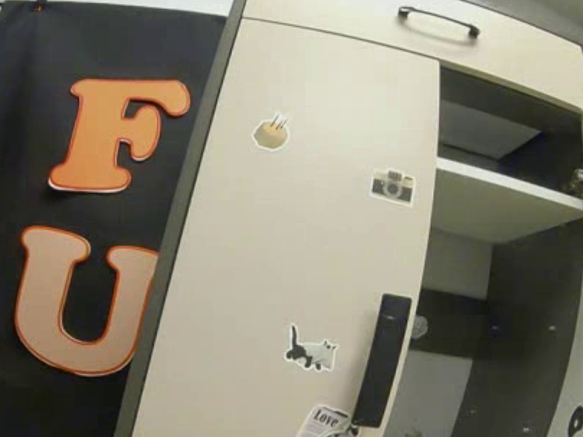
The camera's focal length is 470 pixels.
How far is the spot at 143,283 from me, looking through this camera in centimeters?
The depth of the spot at 143,283 is 83.2 centimeters.
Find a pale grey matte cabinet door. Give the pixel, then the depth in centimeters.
264,322, 44.0 centimeters
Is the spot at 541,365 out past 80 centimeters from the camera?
no
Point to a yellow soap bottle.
I don't see any yellow soap bottle in this image.
